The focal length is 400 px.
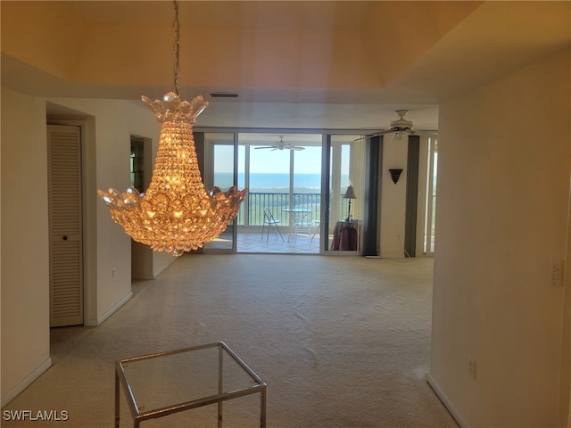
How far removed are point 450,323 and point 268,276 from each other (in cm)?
346

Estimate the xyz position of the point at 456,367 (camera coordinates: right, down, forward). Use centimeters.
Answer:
(108, 98, 253)

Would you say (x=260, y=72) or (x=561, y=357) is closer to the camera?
(x=561, y=357)

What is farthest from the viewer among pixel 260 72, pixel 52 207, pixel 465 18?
pixel 52 207

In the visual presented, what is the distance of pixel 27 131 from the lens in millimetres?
2670

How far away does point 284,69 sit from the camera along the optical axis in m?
2.28

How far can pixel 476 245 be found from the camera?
2.27 m

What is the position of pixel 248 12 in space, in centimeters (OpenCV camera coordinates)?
(-19, -104, 205)

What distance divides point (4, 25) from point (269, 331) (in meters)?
3.04

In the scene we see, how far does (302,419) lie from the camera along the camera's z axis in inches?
97.2

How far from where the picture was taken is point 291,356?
330 centimetres

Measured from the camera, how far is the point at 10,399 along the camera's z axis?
255cm

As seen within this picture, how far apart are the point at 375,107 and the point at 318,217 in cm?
569

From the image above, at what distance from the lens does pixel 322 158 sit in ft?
24.2

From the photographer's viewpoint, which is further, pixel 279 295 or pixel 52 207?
pixel 279 295

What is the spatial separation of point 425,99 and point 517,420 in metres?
1.92

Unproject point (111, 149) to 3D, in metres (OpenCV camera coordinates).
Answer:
(-1.79, -0.66, 4.09)

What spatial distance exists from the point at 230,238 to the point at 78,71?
17.5 ft

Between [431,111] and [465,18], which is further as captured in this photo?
[431,111]

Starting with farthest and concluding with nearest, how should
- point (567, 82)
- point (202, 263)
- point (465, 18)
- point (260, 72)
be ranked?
point (202, 263), point (260, 72), point (567, 82), point (465, 18)

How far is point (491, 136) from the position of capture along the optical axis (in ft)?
6.94

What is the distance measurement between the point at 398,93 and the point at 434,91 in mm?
213

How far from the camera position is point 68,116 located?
3.57 meters
